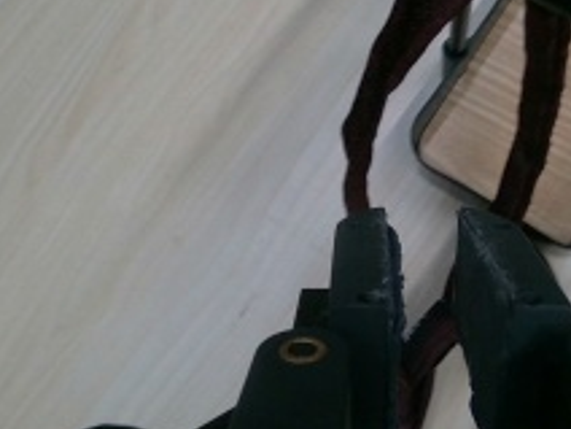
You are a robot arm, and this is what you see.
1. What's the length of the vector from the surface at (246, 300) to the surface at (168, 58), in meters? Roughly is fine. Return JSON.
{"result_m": 0.14}
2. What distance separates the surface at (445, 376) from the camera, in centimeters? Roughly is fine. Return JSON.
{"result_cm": 26}
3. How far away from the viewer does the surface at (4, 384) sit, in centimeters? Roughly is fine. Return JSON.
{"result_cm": 32}
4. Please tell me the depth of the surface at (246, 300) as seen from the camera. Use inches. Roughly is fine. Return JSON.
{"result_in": 12}
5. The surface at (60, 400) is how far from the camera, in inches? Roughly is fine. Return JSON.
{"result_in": 12}
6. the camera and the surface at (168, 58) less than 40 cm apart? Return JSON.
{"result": true}
